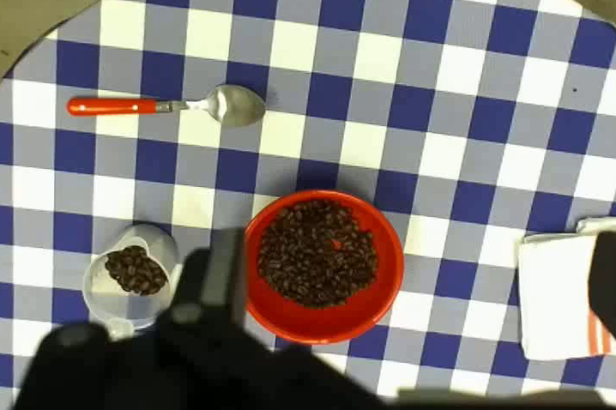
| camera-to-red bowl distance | 63.5 cm |
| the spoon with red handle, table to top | 2.2 cm |
